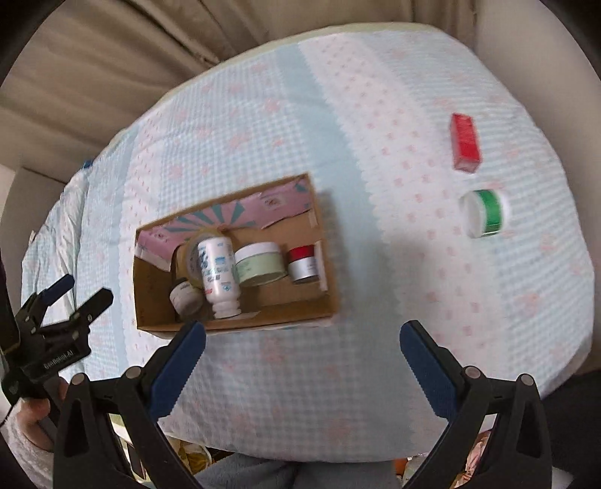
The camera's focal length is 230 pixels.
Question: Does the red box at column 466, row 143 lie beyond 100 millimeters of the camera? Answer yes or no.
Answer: Yes

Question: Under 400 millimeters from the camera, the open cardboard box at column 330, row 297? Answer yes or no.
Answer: Yes

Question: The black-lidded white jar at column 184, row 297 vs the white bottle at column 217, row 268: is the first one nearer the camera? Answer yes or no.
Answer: No

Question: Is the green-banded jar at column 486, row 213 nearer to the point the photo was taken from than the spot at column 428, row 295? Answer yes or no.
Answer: Yes

